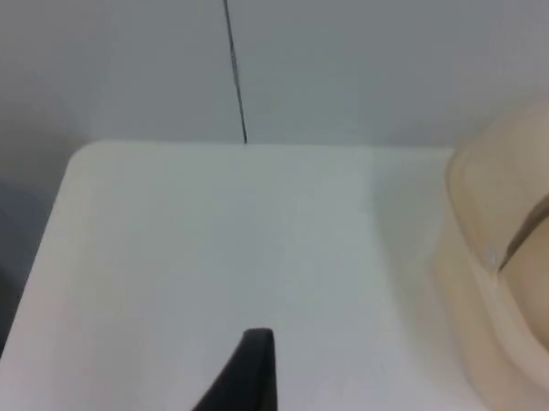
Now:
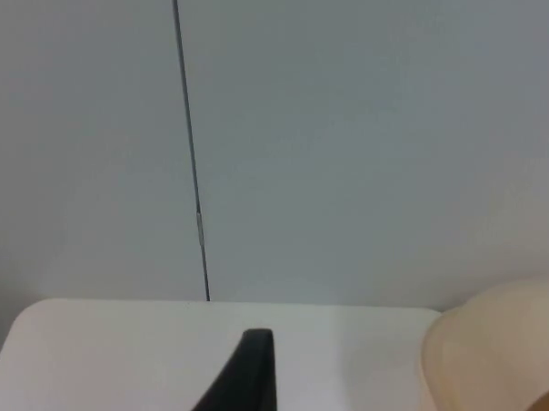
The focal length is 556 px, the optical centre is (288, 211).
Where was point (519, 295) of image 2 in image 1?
[539, 108]
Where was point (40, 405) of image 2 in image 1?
[99, 230]
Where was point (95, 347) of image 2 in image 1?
[144, 184]
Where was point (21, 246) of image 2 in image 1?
[67, 88]
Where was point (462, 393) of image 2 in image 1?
[478, 204]
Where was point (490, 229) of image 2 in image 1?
[522, 60]
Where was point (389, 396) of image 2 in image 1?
[414, 225]
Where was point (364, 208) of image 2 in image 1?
[394, 40]
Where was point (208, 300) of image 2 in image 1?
[245, 142]
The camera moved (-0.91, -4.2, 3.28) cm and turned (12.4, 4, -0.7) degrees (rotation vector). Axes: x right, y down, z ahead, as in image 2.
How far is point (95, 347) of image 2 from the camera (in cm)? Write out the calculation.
In image 1: (144, 184)
Lens distortion: small
Without the rotation = (144, 184) rotated by (-12.4, -4, 0.7) degrees = (99, 304)
Shift in y = 304 - 347 = -43 px
Pixels from centre = 304 - 211 = 93 px
Depth = (focal length * move down - pixels from centre * move ahead) / shift = (556 * (-4.2) - 93 * 3.28) / (-43) = (-2335.2 - 305.04) / (-43) = -2640.24 / (-43) = 61.4 cm
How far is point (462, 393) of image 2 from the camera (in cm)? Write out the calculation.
In image 1: (478, 204)
Lens distortion: small
Without the rotation = (478, 204) rotated by (-12.4, -4, 0.7) degrees = (438, 327)
Shift in y = 327 - 393 = -66 px
Pixels from centre = 327 - 211 = 116 px
Depth = (focal length * move down - pixels from centre * move ahead) / shift = (556 * (-4.2) - 116 * 3.28) / (-66) = (-2335.2 - 380.48) / (-66) = -2715.68 / (-66) = 41.1 cm
